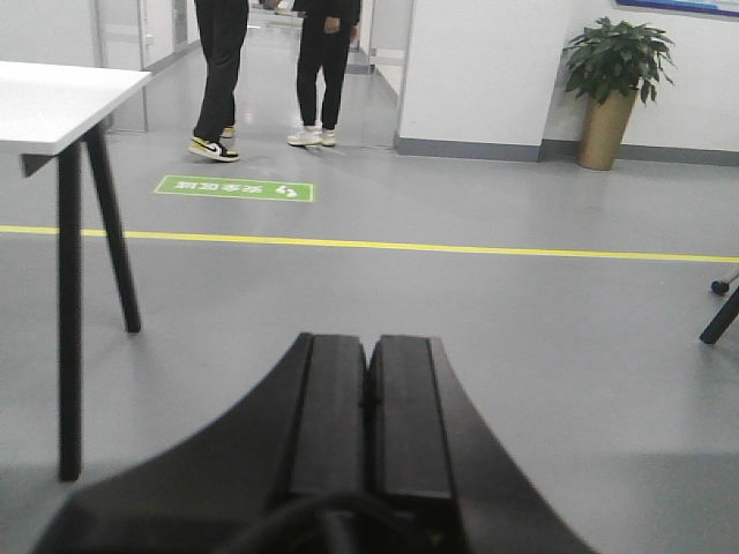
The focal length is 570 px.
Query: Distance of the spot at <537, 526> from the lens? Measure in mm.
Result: Maybe 71 mm.
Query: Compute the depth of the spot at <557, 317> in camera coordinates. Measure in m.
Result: 1.967 m from the camera.
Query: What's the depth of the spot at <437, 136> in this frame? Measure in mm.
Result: It's about 3716 mm away.
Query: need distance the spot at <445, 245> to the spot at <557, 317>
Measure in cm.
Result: About 62.6 cm, straight-line.
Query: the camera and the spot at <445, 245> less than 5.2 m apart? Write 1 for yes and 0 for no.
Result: 1
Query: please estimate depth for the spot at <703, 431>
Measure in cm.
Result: Approximately 149.3 cm.
